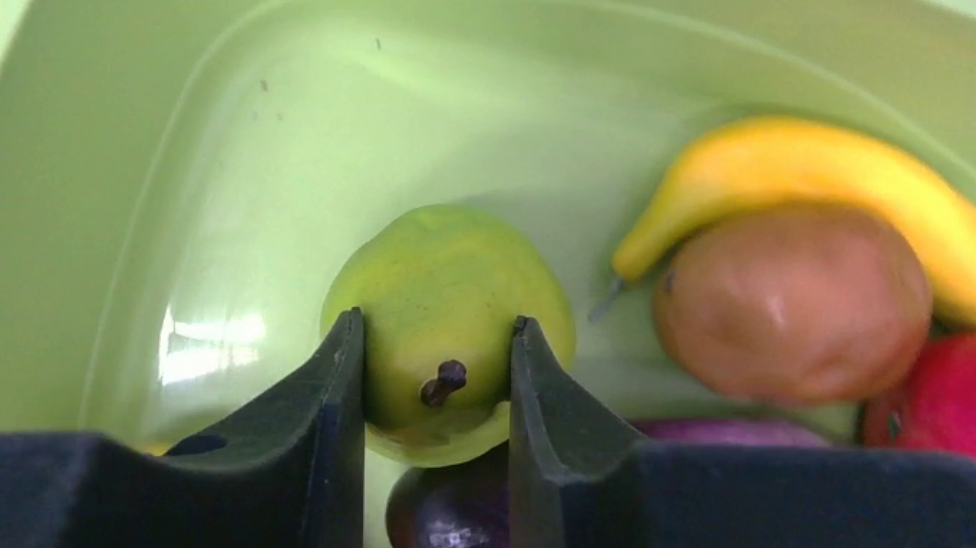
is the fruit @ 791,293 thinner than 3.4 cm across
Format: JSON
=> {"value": false}
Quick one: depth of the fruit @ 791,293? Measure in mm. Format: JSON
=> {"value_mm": 175}
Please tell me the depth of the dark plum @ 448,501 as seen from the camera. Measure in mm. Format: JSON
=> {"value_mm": 175}
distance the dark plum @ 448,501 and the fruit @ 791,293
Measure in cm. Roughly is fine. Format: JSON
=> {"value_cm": 11}
